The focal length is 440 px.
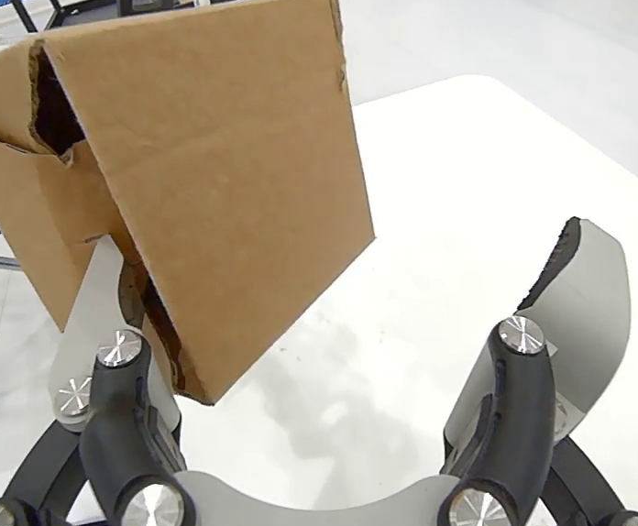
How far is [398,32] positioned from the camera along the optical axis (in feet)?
7.613

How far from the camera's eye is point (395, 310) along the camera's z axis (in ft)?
1.406

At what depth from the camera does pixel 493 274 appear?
43.4cm

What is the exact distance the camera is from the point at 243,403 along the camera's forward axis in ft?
1.299

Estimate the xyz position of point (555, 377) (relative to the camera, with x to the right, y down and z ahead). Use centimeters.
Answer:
(4.2, 2.1, 7.9)

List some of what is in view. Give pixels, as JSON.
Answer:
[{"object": "carton", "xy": [203, 169]}]

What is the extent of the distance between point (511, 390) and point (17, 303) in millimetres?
1731

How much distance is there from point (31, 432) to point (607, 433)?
1302 millimetres

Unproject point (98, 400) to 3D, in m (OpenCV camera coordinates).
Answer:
(-0.041, 0.026, 0.084)

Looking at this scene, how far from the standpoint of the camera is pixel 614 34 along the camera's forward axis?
1937 mm

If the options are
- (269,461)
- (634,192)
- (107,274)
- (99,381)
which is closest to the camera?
(99,381)

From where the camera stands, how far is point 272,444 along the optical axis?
368 millimetres

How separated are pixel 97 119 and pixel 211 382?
0.077 m

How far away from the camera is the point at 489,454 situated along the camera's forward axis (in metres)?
0.066

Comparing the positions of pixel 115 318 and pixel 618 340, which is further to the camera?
pixel 115 318

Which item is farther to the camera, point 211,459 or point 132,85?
point 211,459

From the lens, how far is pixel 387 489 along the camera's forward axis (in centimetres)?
33.1

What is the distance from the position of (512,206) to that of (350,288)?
210 mm
